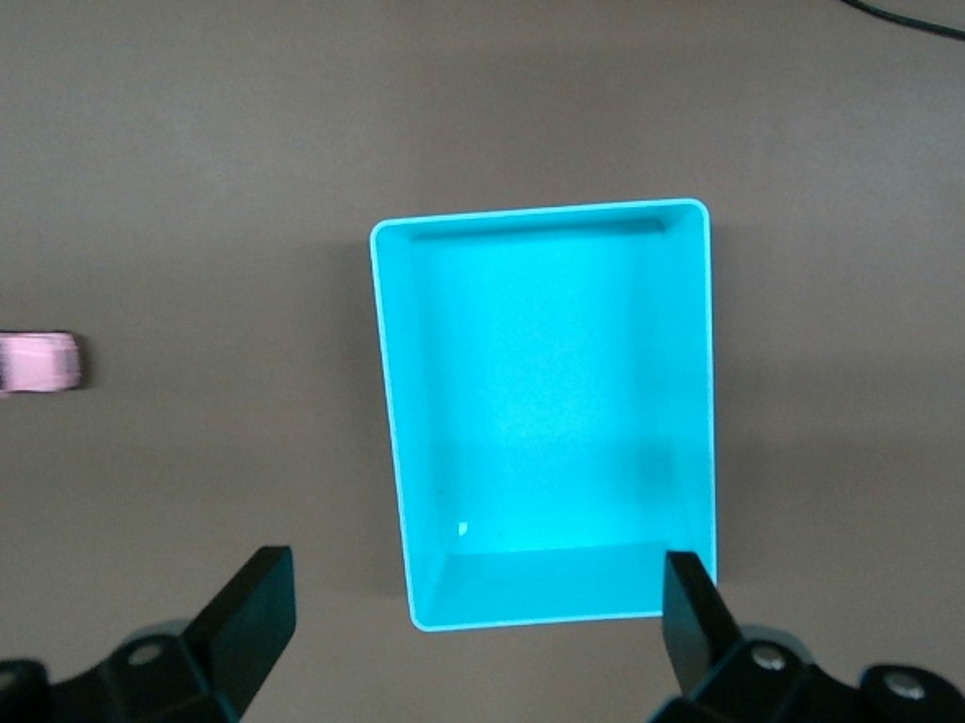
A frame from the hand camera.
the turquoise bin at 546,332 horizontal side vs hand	Right
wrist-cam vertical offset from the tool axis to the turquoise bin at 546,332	Up 0.6 inches
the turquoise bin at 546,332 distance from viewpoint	22.0 inches
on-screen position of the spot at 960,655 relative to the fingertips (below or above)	Below
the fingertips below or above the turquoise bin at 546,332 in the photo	Below
